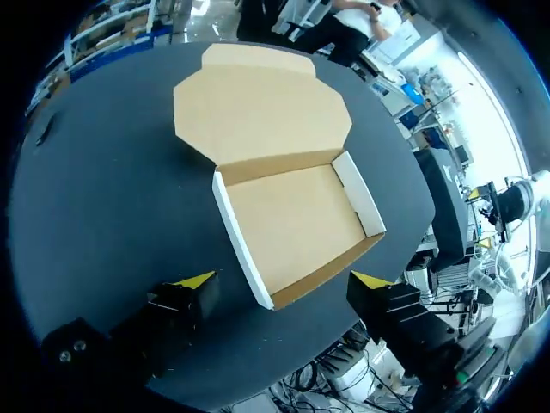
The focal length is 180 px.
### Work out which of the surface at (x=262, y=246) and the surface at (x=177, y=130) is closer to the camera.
the surface at (x=177, y=130)

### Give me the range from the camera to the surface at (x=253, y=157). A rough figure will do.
about 19cm

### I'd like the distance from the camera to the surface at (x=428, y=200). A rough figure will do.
about 47cm

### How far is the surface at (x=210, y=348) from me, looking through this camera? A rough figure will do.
about 14cm

